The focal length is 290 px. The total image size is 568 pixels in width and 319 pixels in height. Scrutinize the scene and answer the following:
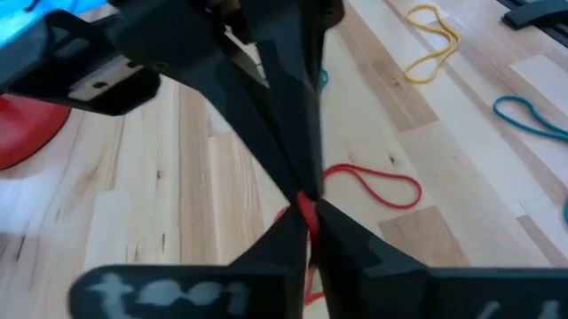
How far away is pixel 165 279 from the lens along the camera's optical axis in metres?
0.035

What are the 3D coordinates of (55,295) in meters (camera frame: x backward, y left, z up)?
(-0.253, 0.205, -0.118)

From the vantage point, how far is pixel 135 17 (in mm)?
89

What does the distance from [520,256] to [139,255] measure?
0.294 metres

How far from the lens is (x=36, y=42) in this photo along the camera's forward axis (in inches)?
3.89

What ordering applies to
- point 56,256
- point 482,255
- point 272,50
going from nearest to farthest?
point 272,50 → point 482,255 → point 56,256

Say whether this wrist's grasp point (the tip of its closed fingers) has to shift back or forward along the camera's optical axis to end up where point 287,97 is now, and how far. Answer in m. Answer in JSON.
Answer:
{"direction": "back", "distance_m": 0.020}

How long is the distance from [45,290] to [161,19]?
29.5cm

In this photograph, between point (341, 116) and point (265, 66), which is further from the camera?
point (341, 116)

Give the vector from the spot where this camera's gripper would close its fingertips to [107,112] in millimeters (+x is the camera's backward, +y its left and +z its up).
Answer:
(-40, 104, 45)

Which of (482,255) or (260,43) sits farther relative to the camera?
(482,255)

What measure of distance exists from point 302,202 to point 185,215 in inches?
8.07

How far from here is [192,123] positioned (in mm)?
340

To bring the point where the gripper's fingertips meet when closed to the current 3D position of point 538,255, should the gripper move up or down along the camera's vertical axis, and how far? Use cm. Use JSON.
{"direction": "down", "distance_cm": 4.1}

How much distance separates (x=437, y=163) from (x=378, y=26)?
0.213m

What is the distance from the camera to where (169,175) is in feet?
0.993

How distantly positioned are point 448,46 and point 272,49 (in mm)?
303

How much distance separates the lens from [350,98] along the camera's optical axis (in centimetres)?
30.2

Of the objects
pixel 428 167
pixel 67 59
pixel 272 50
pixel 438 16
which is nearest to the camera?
pixel 272 50

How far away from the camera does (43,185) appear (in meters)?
0.341

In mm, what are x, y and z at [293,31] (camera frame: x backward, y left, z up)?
(-87, -2, 40)

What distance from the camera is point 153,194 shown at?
293 mm

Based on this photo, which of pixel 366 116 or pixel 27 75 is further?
pixel 366 116

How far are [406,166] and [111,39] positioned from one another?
0.223 meters

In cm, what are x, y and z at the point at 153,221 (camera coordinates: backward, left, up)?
(-27.3, 12.7, -5.7)

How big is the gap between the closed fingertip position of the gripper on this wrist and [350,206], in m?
0.133

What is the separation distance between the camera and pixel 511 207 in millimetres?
205
